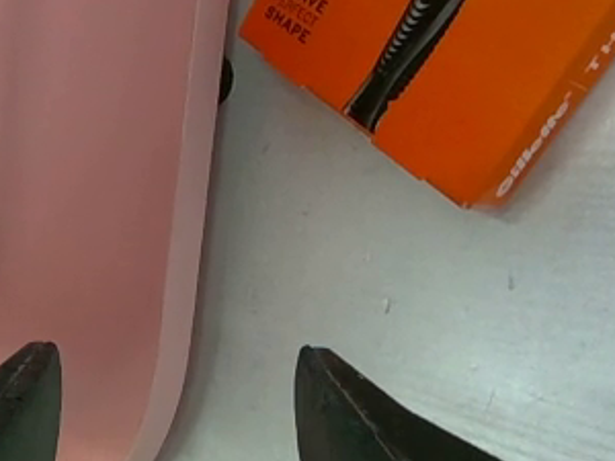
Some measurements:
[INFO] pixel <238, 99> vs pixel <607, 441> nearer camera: Pixel <607, 441>.
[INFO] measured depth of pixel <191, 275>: 10.7 inches.
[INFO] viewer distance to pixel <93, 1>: 11.7 inches.
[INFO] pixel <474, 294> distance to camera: 9.2 inches.
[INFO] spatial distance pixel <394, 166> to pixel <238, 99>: 2.6 inches.
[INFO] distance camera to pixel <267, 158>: 10.9 inches.
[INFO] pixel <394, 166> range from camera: 9.9 inches.
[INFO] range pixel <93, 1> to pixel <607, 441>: 8.8 inches.
